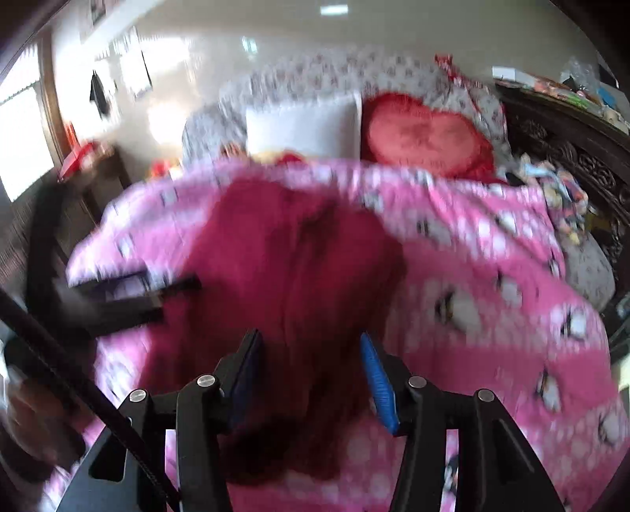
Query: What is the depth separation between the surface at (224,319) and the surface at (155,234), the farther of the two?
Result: 15.7 cm.
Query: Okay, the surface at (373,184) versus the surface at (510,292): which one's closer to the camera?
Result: The surface at (510,292).
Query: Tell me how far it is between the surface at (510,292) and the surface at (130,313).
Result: 34.9 cm.
